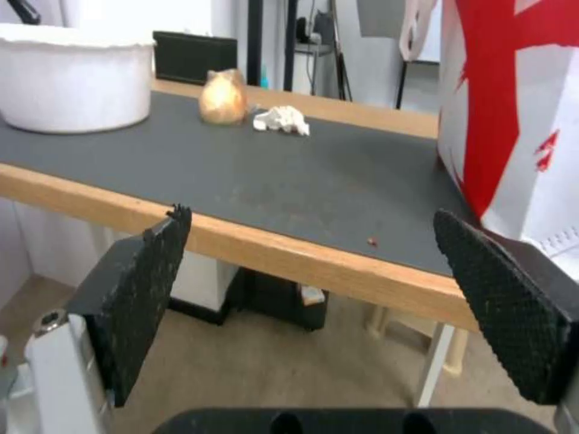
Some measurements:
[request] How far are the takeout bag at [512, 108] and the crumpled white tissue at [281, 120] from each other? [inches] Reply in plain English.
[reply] Roughly 13.2 in.
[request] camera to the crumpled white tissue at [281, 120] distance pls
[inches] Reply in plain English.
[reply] About 19.7 in.
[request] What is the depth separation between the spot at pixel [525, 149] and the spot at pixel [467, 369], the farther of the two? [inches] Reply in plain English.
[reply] by 40.2 in
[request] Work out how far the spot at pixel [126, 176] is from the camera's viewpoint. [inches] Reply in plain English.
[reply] Looks like 13.0 in.
